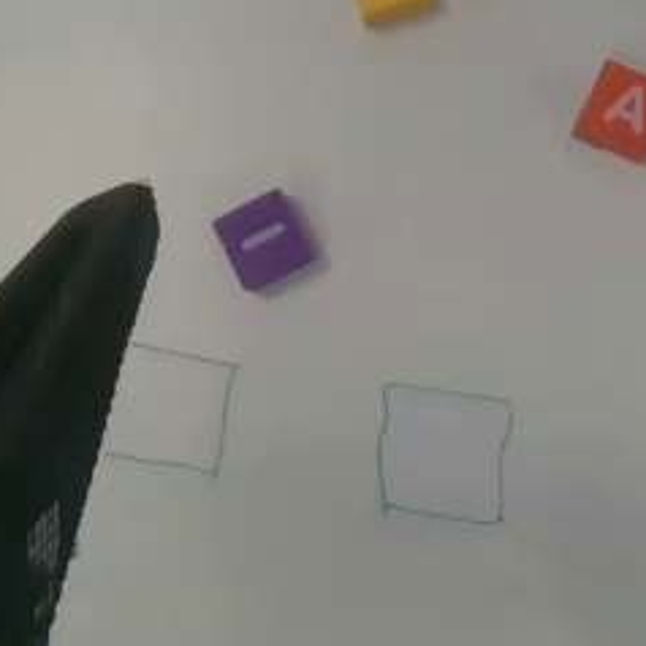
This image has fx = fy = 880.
What width must the gripper clear to close on the purple block near (270, 251)?
(1) 4cm
(2) 3cm
2
Give me the depth of the purple block near (270, 251).
(1) 57cm
(2) 20cm
(3) 34cm
(4) 95cm
3
